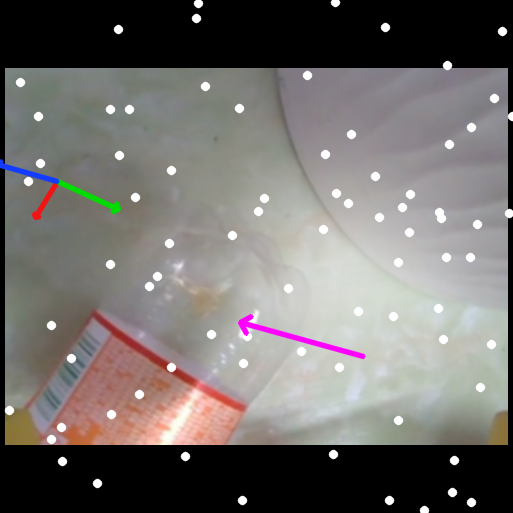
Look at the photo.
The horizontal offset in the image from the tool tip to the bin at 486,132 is 5.0 cm to the right.
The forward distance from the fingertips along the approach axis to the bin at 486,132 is 4.4 cm.
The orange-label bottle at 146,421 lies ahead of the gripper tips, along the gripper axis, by 2.6 cm.
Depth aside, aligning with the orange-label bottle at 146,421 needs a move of 3.1 cm to the left and 3.5 cm down.
